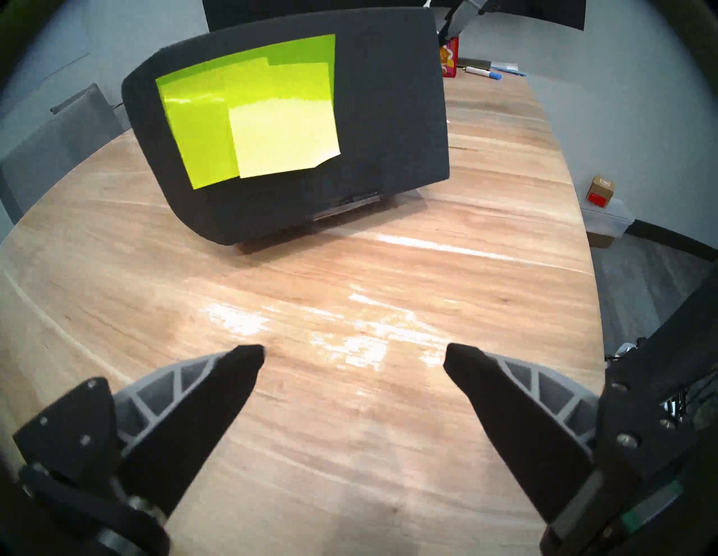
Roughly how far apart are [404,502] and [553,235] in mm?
262

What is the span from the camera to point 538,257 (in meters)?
0.233

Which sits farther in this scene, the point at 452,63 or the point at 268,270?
the point at 452,63

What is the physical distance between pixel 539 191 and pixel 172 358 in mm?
408

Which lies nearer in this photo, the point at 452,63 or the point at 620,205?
the point at 452,63

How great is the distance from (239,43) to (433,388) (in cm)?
26.3

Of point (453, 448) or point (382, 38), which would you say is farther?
point (382, 38)

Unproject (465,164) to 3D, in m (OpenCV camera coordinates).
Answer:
(0.146, -0.151, 0.354)

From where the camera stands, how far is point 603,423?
4.7cm

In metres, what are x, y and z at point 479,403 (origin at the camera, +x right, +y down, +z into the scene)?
(0.041, 0.043, 0.086)

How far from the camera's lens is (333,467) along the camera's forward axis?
0.458 feet

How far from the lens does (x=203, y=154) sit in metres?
0.178

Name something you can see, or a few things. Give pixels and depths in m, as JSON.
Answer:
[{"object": "sticky notes", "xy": [252, 113], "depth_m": 0.179}]

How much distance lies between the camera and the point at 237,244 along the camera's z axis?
26.9 cm

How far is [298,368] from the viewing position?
180 millimetres

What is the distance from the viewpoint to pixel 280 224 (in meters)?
0.226

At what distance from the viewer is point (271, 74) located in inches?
6.89

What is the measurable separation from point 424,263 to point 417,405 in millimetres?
120
